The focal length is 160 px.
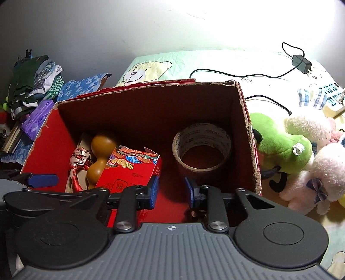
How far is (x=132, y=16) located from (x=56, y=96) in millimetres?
452

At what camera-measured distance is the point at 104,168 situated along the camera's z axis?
23.6cm

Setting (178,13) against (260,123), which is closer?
(260,123)

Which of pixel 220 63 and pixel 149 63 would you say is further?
pixel 149 63

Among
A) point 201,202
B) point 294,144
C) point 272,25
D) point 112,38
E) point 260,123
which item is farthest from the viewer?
point 112,38

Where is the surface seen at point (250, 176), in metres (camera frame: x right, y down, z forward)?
(0.066, 0.032, 0.124)

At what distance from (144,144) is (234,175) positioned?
0.576 ft

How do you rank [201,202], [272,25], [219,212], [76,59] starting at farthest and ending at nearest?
[76,59]
[272,25]
[201,202]
[219,212]

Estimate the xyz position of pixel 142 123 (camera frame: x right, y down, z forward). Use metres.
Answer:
(-0.050, -0.027, 0.259)

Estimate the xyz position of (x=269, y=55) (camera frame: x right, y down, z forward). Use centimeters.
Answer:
(34.9, -30.5, 44.8)

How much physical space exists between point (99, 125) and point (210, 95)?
199 mm

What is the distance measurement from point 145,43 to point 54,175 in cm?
54.6

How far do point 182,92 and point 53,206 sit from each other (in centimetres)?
18.7

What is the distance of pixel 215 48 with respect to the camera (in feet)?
1.676

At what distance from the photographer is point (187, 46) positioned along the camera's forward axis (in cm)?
52.4

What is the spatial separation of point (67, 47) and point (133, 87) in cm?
64.8

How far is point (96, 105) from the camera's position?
0.760 feet

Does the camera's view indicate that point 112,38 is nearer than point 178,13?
No

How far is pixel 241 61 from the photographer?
0.442 meters

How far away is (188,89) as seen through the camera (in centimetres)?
19.5

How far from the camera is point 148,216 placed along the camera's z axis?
22.8 cm

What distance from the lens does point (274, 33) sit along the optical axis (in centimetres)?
39.6

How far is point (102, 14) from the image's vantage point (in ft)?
1.375
